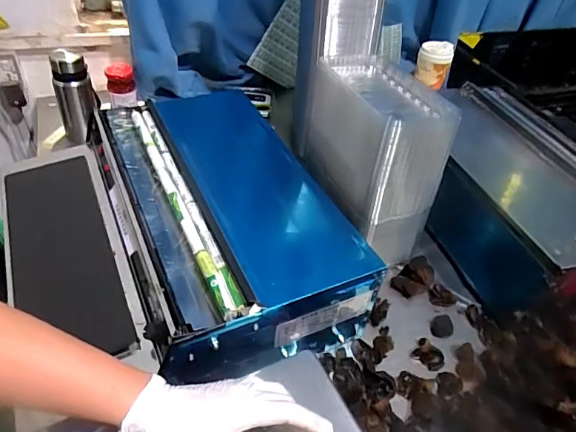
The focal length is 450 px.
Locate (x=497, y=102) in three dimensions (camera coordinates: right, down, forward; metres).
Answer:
(0.435, -0.236, 0.935)

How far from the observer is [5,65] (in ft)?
3.364

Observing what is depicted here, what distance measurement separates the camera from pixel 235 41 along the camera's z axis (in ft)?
3.835

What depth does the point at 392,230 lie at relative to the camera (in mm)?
714

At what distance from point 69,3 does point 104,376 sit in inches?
38.03

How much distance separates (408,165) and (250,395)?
0.399 metres

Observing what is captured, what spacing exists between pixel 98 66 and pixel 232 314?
2.861ft

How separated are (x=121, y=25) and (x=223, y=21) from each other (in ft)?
0.814

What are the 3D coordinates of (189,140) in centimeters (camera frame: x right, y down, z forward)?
(-17.1, -13.1, 77.7)

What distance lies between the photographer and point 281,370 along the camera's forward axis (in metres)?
0.510

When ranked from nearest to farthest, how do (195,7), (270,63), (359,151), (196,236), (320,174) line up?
(196,236) → (359,151) → (320,174) → (195,7) → (270,63)

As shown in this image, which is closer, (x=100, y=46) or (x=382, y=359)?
(x=382, y=359)

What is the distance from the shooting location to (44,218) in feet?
3.306

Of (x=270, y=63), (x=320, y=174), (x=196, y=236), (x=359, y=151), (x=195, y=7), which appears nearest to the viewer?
(x=196, y=236)

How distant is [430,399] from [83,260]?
0.844 meters

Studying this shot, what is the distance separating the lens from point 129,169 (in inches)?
26.27

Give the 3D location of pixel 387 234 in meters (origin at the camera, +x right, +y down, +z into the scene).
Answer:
(0.159, 0.030, 0.716)

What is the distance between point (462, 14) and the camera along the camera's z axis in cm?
162.0

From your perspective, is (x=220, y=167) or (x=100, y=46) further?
(x=100, y=46)

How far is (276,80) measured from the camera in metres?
1.247

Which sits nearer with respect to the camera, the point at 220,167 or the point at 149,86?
the point at 220,167

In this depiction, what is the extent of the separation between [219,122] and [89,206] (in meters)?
0.428

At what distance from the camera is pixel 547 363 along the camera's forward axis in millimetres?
636
